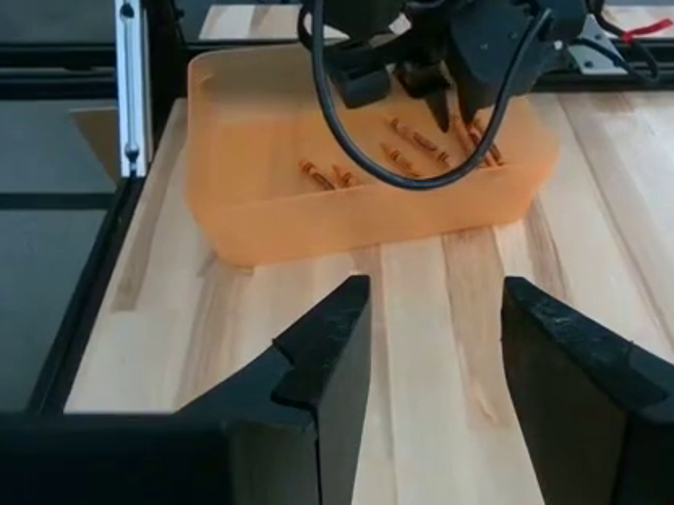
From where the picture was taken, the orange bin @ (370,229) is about 14.6in away.
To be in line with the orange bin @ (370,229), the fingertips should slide 1.2in left.
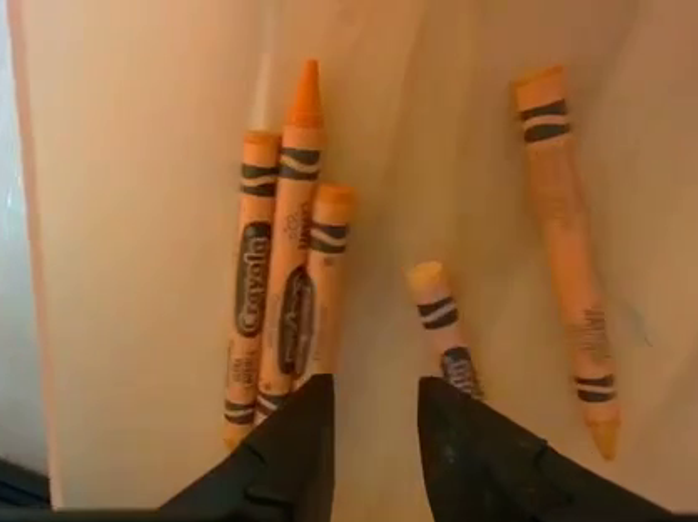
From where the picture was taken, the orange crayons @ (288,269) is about 5.0in away.
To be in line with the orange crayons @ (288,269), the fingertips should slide 0.8in left.
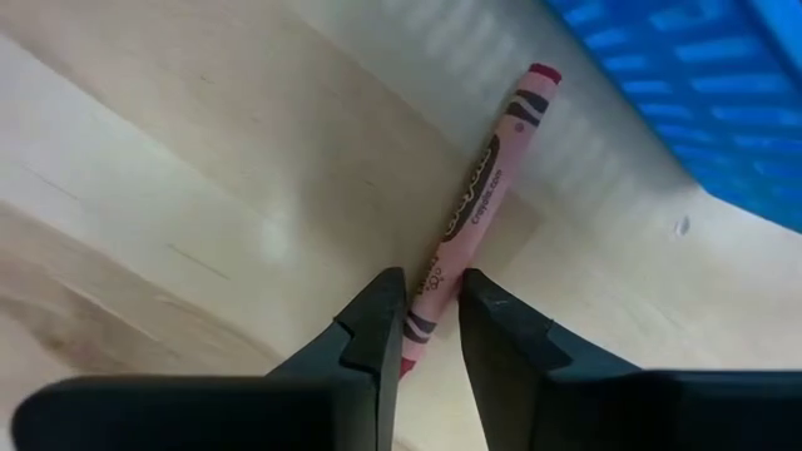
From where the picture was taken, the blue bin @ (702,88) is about 2.8in away.
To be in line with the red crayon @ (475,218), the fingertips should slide 0.3in right.
